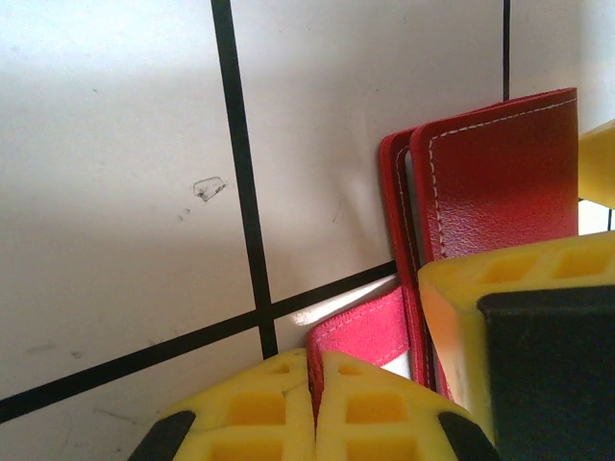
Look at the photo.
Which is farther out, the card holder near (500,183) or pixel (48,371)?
the card holder near (500,183)
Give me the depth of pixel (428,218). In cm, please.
approximately 9.2 centimetres
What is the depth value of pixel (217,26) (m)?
approximately 0.072 metres
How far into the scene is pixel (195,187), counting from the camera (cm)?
approximately 7.4 centimetres
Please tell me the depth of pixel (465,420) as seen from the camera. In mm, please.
approximately 60 millimetres
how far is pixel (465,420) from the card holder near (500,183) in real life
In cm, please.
approximately 6.6 centimetres
